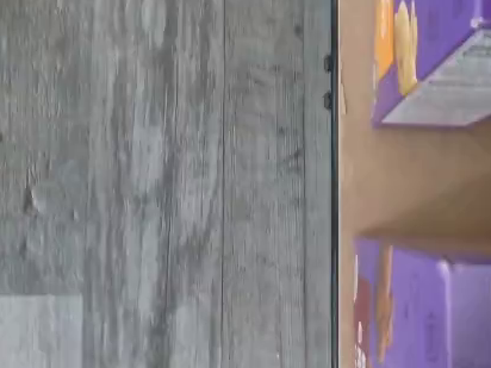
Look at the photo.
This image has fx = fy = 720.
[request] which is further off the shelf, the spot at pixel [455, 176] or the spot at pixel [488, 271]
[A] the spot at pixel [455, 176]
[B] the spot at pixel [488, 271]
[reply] B
